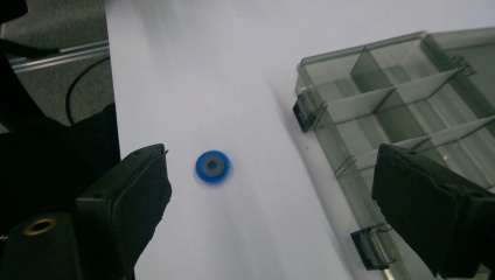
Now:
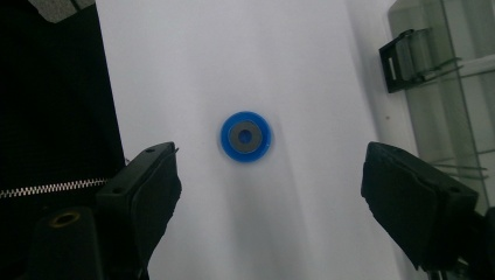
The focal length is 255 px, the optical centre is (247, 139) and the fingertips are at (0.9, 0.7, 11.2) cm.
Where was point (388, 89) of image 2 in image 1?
[303, 131]
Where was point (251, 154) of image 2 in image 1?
[216, 177]
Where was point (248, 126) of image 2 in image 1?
[215, 158]
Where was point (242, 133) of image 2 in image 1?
[210, 163]
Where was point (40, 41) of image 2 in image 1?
[59, 134]
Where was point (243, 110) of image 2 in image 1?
[211, 151]
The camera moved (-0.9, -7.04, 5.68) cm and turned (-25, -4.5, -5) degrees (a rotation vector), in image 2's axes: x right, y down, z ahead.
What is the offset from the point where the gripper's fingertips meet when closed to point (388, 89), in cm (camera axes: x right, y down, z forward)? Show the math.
Match in image 1: (303, 131)
Lens distortion: small
Corrected for the turn = (303, 131) rotated by (25, 4.5, 5) degrees = (338, 16)
Disparity in y = 16 - 89 = -73 px
Pixels from centre = 16 - 139 = -123 px
Depth = (focal length × move down - pixels from centre × move ahead) / disparity = (255 × (-7.04) - (-123) × 5.68) / (-73) = (-1795.2 - (-698.64)) / (-73) = -1096.56 / (-73) = 15.0 cm
Right of the camera = (x - centre x) × depth / focal length = (388 - 247) × 15.0 / 255 = 8.3 cm
Down from the camera = (y - centre y) × depth / focal length = (89 - 139) × 15.0 / 255 = -2.9 cm
From the fingertips = (right, down, depth) - fingertips = (8.3, -2.9, 15.0) - (0.9, 0.7, 11.2) = (7.4, -3.6, 3.8) cm
Is that point where the fingertips would close? no
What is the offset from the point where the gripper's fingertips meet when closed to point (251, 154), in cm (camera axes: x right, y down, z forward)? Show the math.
Match in image 1: (216, 177)
Lens distortion: small
Corrected for the turn = (216, 177) rotated by (25, 4.5, 5) degrees = (238, 61)
Disparity in y = 61 - 154 = -93 px
Pixels from centre = 61 - 139 = -78 px
Depth = (focal length × move down - pixels from centre × move ahead) / disparity = (255 × (-7.04) - (-78) × 5.68) / (-93) = (-1795.2 - (-443.04)) / (-93) = -1352.16 / (-93) = 14.5 cm
Right of the camera = (x - centre x) × depth / focal length = (251 - 247) × 14.5 / 255 = 0.2 cm
Down from the camera = (y - centre y) × depth / focal length = (154 - 139) × 14.5 / 255 = 0.9 cm
From the fingertips = (right, down, depth) - fingertips = (0.2, 0.9, 14.5) - (0.9, 0.7, 11.2) = (-0.7, 0.2, 3.3) cm
Is that point where the fingertips would close? no
